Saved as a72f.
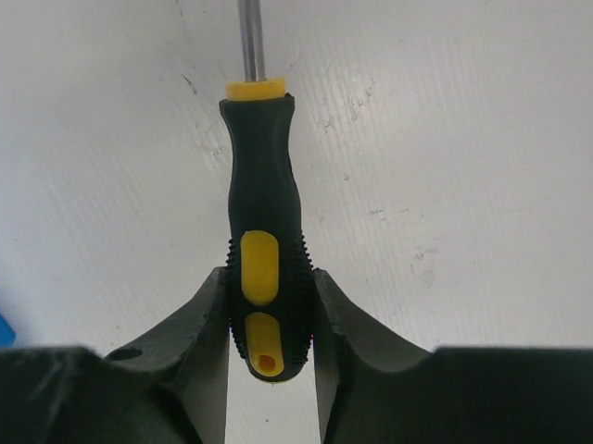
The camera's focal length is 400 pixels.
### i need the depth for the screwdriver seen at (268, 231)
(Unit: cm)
~12.0 centimeters.

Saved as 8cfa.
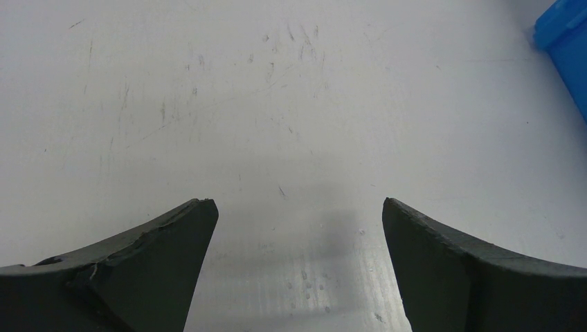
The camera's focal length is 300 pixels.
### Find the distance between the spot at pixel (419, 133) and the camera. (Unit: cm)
~22.6 centimeters.

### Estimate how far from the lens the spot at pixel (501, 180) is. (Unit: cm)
~21.6 centimeters.

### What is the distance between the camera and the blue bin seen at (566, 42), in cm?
~24.7 centimeters.

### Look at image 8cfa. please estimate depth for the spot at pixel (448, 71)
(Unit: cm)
~24.9 centimeters.

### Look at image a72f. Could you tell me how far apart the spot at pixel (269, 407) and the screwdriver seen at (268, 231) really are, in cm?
~25.1 centimeters.

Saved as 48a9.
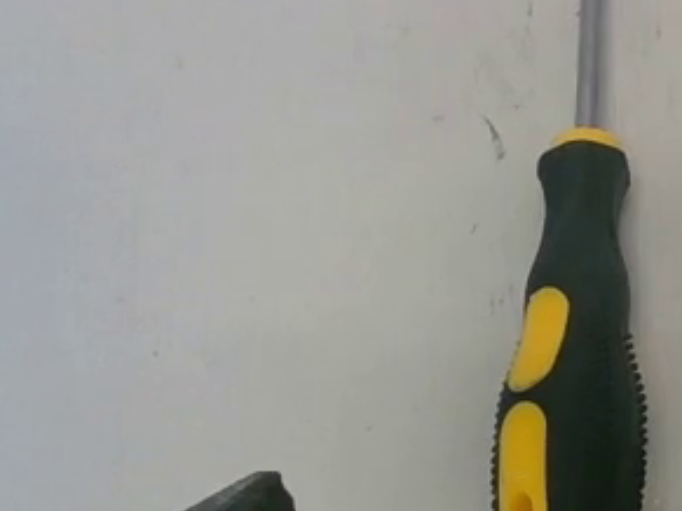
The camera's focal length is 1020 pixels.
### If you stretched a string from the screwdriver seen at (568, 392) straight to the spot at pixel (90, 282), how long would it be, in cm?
~14.2 centimeters.

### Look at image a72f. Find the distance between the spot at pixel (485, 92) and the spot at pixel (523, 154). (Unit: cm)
~4.9 centimeters.

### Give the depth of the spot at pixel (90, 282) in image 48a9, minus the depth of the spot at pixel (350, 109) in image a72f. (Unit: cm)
3.9 centimeters.

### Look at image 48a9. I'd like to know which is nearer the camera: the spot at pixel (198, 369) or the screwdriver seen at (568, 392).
The screwdriver seen at (568, 392).

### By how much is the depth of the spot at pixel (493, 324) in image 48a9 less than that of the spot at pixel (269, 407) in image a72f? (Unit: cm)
9.4 centimeters.

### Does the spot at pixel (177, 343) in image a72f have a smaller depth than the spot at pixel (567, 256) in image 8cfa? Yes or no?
Yes.

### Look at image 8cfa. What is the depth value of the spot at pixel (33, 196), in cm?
~19.2 centimeters.

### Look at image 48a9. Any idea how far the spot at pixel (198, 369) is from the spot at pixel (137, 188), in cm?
~5.7 centimeters.

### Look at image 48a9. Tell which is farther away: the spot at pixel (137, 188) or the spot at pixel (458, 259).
The spot at pixel (137, 188).

